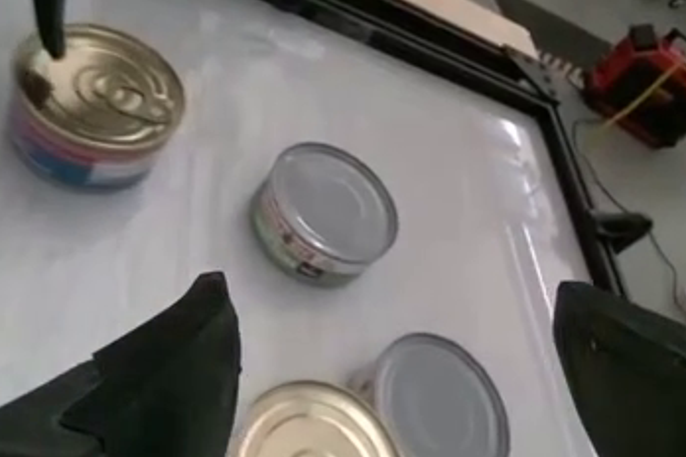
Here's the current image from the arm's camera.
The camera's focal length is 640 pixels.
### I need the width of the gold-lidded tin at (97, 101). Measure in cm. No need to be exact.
8 centimeters.

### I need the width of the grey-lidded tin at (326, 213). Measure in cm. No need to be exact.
8 centimeters.

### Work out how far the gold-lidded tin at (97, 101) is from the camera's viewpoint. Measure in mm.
319 millimeters.

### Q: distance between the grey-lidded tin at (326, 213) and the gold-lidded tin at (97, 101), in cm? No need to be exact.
14 centimeters.

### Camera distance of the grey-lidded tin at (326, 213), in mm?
367 millimeters.

